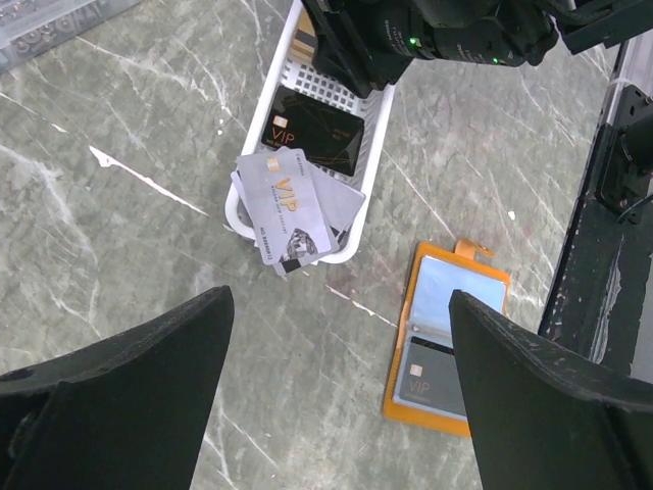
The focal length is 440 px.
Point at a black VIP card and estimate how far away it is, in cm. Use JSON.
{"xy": [312, 127], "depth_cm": 38.3}
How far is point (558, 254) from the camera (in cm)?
48.4
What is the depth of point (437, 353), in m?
0.389
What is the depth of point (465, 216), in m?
0.450
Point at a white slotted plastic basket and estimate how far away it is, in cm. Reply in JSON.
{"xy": [294, 76], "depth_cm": 38.9}
